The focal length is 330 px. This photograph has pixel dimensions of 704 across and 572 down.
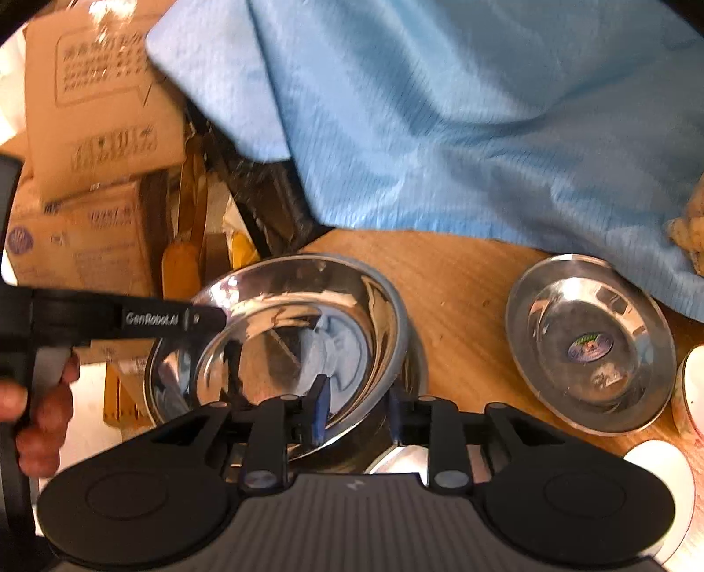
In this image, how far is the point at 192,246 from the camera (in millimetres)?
313

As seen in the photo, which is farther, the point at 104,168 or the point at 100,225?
the point at 100,225

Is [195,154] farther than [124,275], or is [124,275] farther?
[195,154]

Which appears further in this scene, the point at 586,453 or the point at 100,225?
the point at 100,225

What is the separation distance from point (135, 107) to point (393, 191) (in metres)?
0.264

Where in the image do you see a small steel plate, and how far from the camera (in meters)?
[590, 343], 0.196 meters

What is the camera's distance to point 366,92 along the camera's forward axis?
23.5cm

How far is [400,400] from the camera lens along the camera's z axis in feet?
0.336

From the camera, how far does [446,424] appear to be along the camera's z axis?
0.079m

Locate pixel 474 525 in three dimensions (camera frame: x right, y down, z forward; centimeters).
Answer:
(1.9, 3.6, 4.3)

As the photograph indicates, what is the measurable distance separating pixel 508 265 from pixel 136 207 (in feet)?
1.192

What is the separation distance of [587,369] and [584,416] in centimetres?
4.3

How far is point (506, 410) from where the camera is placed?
0.276ft

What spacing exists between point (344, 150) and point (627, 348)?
0.925 ft

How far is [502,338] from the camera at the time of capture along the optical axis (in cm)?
21.5

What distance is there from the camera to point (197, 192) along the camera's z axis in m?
0.467

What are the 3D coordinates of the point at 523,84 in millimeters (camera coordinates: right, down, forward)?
(138, -184, 200)

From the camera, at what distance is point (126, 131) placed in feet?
0.698
